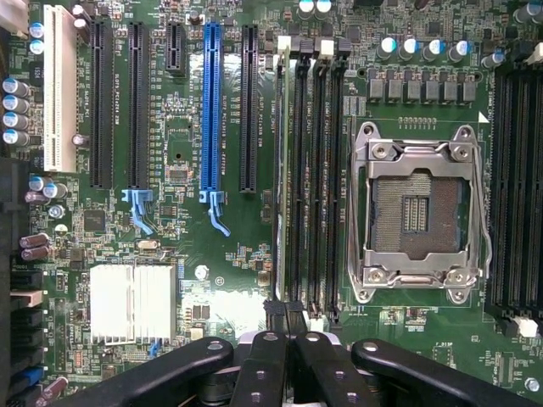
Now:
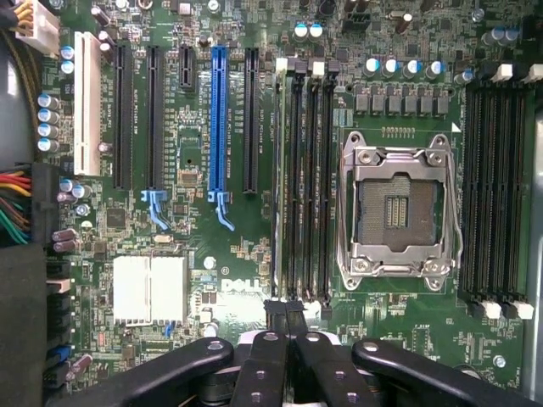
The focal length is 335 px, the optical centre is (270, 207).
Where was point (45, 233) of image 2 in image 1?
[11, 239]
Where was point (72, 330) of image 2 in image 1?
[45, 349]
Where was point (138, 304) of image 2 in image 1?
[120, 320]
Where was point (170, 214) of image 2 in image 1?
[156, 216]
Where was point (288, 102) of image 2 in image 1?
[291, 88]
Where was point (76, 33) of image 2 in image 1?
[46, 7]
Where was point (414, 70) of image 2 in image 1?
[436, 51]
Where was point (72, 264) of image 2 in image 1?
[45, 273]
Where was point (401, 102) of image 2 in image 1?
[421, 88]
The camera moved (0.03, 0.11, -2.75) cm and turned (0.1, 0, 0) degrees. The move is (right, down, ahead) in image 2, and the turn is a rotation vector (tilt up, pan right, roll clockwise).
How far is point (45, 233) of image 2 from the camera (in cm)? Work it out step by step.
Same point in image 1: (11, 239)
Lens distortion: small
Without the rotation = (11, 239) rotated by (-0.1, 0, 0) degrees = (11, 240)
Disparity in x = 11 - 45 = -34 px
Pixels from centre = 11 - 270 = -259 px
Depth = (focal length * move right - pixels from centre * move ahead) / disparity = (335 * 0.03 - (-259) * (-2.75)) / (-34) = (10.05 - 712.25) / (-34) = -702.2 / (-34) = 20.7 cm
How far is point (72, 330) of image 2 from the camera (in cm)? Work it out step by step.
Same point in image 1: (45, 349)
Lens distortion: small
Without the rotation = (45, 349) rotated by (-0.1, 0, 0) degrees = (45, 350)
Disparity in x = 45 - 72 = -27 px
Pixels from centre = 45 - 270 = -225 px
Depth = (focal length * move right - pixels from centre * move ahead) / disparity = (335 * 0.03 - (-225) * (-2.75)) / (-27) = (10.05 - 618.75) / (-27) = -608.7 / (-27) = 22.5 cm
